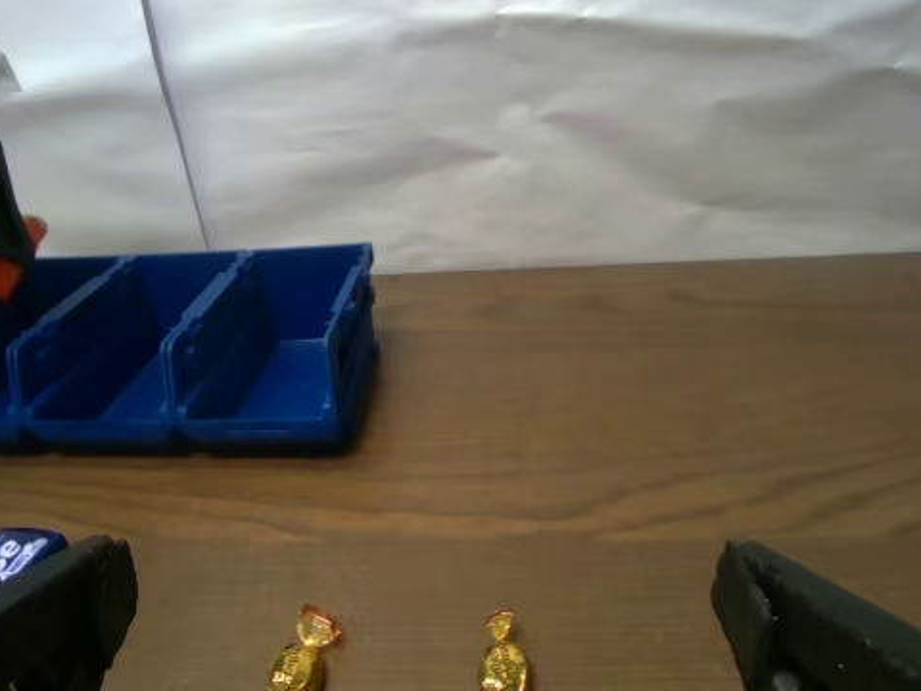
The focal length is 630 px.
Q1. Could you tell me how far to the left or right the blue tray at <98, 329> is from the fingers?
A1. left 0.242 m

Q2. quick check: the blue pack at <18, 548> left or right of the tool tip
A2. left

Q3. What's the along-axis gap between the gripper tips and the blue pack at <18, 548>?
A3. 0.148 m

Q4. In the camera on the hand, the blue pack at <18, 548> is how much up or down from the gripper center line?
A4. down 0.157 m

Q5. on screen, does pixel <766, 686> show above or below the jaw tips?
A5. below

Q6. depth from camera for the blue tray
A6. 0.445 m

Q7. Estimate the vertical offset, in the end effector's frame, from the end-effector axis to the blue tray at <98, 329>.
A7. down 0.123 m

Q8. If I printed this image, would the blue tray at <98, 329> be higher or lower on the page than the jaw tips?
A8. higher

